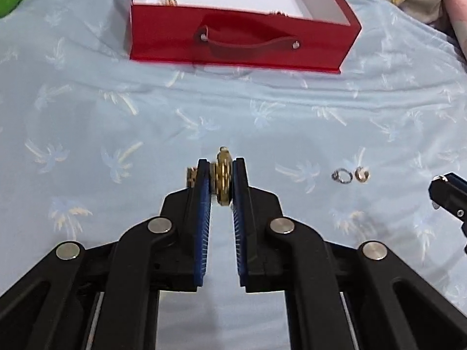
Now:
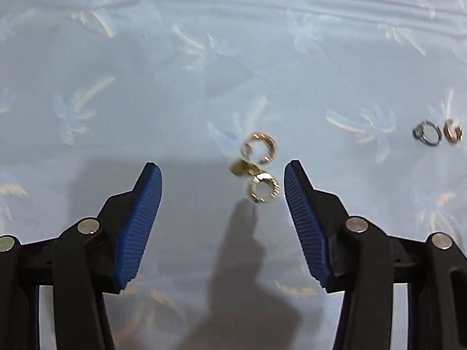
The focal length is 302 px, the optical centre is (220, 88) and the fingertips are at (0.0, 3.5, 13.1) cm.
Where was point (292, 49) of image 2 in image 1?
[253, 126]
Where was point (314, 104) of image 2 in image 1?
[267, 160]
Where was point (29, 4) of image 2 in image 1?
[63, 79]
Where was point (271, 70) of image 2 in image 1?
[240, 139]
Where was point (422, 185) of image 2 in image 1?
[337, 206]
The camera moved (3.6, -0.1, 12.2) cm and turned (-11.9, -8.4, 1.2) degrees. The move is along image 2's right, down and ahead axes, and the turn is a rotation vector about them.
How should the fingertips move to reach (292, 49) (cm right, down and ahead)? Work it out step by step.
In image 1: (253, 126)
Lens distortion: small
With the camera's turn undone = (253, 126) rotated by (11.9, 8.4, -1.2) degrees = (299, 62)
Parallax in y = 62 − 49 = 13 px
Pixels from centre = 62 − 88 = -26 px
Depth = (focal length × move down − pixels from centre × move ahead) / parallax = (302 × (-0.1) − (-26) × 12.2) / 13 = (-30.2 − (-317.2)) / 13 = 287 / 13 = 22.1 cm
Right of the camera ≈ 5.4 cm
Down from the camera ≈ -3.0 cm
From the fingertips = (right, down, depth) − fingertips = (5.4, -3.0, 22.1) − (0.0, 3.5, 13.1) = (5.4, -6.5, 9.0) cm
If I closed now, would that point be between the fingertips? no
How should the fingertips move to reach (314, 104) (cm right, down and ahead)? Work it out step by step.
In image 1: (267, 160)
Lens distortion: small
With the camera's turn undone = (267, 160) rotated by (11.9, 8.4, -1.2) degrees = (313, 96)
Parallax in y = 96 − 104 = -8 px, too small to triangulate
Estimated depth ≈ 18.6 cm
Right of the camera ≈ 6.0 cm
Down from the camera ≈ 1.0 cm
From the fingertips = (right, down, depth) − fingertips = (6.0, 1.0, 18.6) − (0.0, 3.5, 13.1) = (6.0, -2.5, 5.5) cm
If I closed now, would that point be between the fingertips? no
